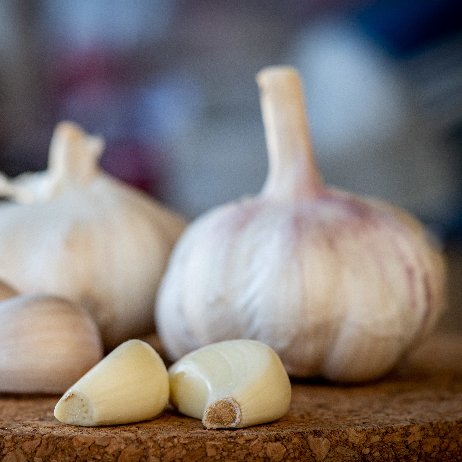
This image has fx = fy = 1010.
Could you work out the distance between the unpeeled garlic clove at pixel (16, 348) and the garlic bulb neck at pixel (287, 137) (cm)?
The distance of the unpeeled garlic clove at pixel (16, 348) from the garlic bulb neck at pixel (287, 137) is about 6.8 cm.
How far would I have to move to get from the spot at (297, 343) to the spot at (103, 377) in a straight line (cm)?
A string stretched from the spot at (297, 343) to the spot at (103, 377) would measure 4.2 cm.
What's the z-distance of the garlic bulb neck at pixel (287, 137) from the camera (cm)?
The garlic bulb neck at pixel (287, 137) is at a depth of 19.8 cm.
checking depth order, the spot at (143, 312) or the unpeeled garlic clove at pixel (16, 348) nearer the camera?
Of the unpeeled garlic clove at pixel (16, 348) and the spot at (143, 312), the one nearer the lens is the unpeeled garlic clove at pixel (16, 348).
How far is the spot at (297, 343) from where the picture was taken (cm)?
The range from the camera to the spot at (297, 343) is 17.9 cm.
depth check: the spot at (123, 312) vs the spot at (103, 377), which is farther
As for the spot at (123, 312) and the spot at (103, 377), the farther away is the spot at (123, 312).
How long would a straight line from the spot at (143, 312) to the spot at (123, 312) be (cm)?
The segment joining the spot at (143, 312) and the spot at (123, 312) has a length of 0.5 cm.
